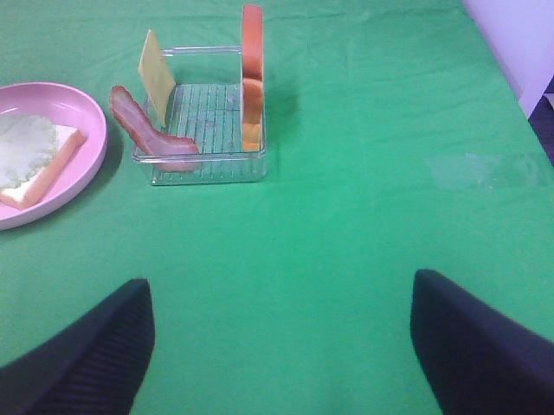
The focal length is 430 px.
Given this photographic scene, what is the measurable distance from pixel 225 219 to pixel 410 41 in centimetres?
39.6

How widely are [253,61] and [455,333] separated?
35.3 cm

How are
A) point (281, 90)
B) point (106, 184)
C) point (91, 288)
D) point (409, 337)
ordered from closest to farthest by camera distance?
point (409, 337) → point (91, 288) → point (106, 184) → point (281, 90)

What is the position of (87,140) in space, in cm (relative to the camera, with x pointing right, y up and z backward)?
(-21.4, 5.9, -49.3)

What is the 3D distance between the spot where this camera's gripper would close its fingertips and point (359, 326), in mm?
260

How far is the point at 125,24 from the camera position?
0.655 metres

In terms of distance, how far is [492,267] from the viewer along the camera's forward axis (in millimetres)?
392

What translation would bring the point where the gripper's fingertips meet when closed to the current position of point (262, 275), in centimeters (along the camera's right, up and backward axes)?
(-1.3, -4.3, -26.8)

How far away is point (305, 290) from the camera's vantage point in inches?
14.90

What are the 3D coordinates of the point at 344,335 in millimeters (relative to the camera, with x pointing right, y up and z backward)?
(54, -116, -353)

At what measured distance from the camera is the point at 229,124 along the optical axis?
517mm

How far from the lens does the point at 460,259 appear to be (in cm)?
39.7

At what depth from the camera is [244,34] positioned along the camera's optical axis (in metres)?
0.412

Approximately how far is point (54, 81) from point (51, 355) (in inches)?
22.67

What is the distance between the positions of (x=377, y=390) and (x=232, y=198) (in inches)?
8.70

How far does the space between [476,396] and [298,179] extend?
37.7 centimetres

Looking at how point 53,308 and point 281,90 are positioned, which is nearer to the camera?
point 53,308

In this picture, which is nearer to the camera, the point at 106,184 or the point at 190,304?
the point at 190,304

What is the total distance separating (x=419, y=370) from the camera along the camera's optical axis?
33.6 cm

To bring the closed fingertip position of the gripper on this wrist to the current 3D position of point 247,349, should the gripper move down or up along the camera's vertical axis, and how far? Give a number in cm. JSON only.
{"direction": "down", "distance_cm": 9.5}

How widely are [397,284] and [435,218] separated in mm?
88

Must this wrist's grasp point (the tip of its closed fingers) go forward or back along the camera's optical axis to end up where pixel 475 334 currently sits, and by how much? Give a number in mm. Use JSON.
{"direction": "back", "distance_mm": 33}

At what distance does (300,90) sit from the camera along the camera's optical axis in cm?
55.7

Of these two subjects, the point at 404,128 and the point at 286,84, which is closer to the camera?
the point at 404,128

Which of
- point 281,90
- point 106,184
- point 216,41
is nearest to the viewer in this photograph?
point 106,184

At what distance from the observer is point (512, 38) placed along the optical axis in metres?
0.606

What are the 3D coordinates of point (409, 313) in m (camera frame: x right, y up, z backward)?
(0.110, -0.102, -0.364)
